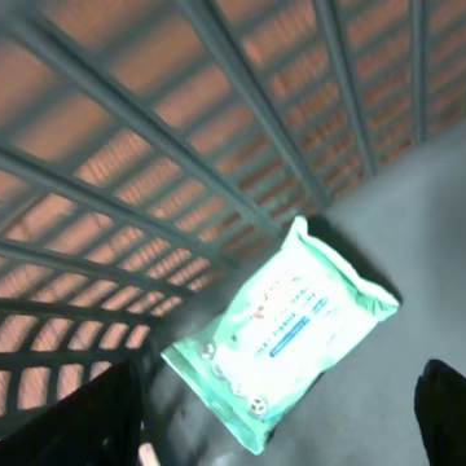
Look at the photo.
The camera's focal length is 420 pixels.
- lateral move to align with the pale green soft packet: right: 0.3 centimeters
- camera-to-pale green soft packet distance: 25.2 centimeters
